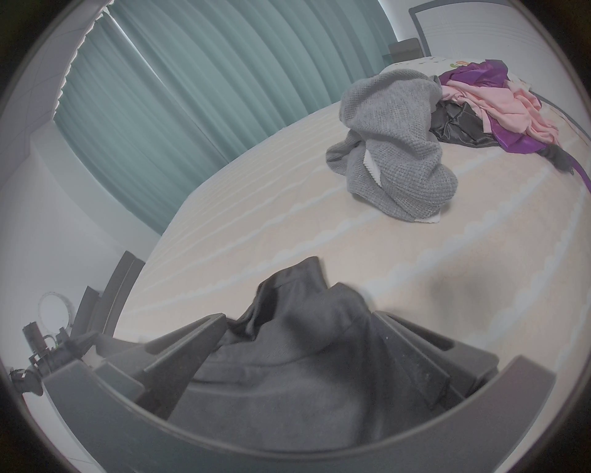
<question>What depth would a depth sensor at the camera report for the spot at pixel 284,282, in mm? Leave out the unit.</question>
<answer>154</answer>
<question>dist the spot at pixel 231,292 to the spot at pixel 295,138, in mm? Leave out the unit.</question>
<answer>554</answer>
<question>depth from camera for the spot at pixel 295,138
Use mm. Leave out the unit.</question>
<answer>530</answer>
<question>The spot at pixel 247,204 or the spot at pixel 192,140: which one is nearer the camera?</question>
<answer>spot at pixel 247,204</answer>
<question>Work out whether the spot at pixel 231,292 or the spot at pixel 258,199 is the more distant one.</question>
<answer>spot at pixel 258,199</answer>
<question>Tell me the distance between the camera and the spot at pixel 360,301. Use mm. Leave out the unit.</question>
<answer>108</answer>
